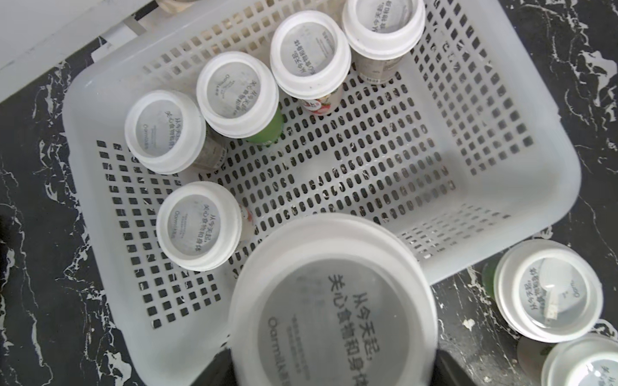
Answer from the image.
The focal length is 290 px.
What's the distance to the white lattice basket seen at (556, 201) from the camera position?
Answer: Close to 179 mm.
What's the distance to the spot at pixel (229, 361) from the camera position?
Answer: Close to 88 mm.
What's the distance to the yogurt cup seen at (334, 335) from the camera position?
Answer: Close to 89 mm.
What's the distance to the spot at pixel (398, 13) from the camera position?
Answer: Close to 245 mm.
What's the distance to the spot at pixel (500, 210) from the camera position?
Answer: Close to 214 mm.
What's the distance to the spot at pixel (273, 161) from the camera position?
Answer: Close to 328 mm.
